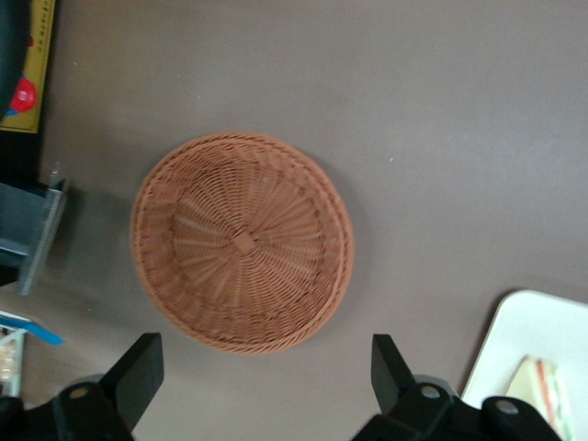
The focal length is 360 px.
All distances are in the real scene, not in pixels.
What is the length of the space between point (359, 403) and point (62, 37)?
2.208 ft

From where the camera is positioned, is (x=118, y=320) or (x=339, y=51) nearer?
(x=339, y=51)

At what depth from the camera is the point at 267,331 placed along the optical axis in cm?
49.4

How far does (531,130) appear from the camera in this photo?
0.43m

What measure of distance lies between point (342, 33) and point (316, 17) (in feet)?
0.12

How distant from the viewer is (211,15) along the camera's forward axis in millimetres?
454

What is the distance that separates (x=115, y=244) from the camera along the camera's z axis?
1.769ft

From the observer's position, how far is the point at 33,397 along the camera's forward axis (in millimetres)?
622

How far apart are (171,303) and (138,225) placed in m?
0.12

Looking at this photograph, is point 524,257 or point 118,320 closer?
point 524,257

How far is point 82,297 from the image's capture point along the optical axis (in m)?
0.57

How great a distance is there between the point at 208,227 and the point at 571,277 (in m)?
0.48

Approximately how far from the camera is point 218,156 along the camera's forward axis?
45.9 centimetres

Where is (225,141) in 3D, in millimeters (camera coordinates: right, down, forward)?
(-85, -100, 426)

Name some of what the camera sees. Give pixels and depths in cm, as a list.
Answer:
- tray (542, 331): 47.3 cm
- basket (242, 243): 49.1 cm
- sandwich (542, 399): 49.1 cm

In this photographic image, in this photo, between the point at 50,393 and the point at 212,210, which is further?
the point at 50,393

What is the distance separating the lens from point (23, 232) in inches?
19.04

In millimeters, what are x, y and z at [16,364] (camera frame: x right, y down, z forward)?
(-471, 234, 599)
